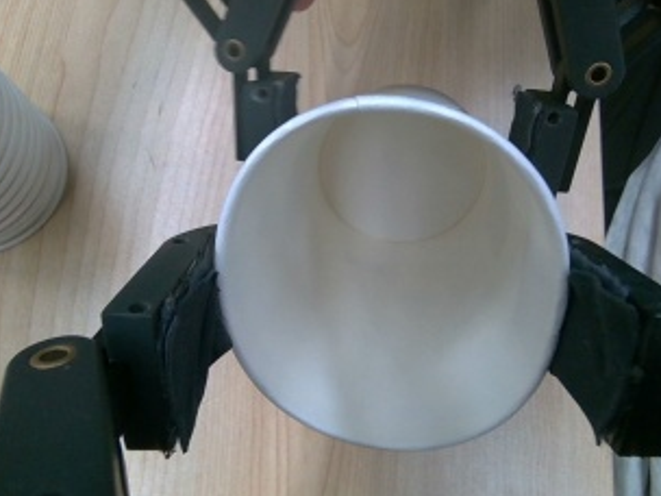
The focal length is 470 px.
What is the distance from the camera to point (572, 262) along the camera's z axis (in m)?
0.089

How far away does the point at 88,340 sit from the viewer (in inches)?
2.81

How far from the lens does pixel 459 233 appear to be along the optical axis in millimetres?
152

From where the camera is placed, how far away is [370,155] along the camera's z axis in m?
0.151

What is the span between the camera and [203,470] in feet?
0.593

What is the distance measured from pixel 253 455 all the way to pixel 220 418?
19mm

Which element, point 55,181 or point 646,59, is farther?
point 646,59

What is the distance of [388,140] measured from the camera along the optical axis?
0.146 meters

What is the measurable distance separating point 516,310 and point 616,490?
0.157m

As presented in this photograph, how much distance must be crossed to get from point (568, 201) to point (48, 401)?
221 millimetres

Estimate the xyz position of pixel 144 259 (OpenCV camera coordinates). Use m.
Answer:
(-0.078, 0.005, 0.197)

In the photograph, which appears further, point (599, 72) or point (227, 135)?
point (227, 135)

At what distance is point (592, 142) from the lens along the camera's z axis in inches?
8.97

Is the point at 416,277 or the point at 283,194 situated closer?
the point at 283,194

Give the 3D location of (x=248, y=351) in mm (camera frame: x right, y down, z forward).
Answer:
(-16, 21, 94)

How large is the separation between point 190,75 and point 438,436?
0.192m

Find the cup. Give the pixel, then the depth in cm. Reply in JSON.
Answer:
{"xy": [392, 277], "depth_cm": 14.9}

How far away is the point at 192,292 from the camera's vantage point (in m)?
0.080
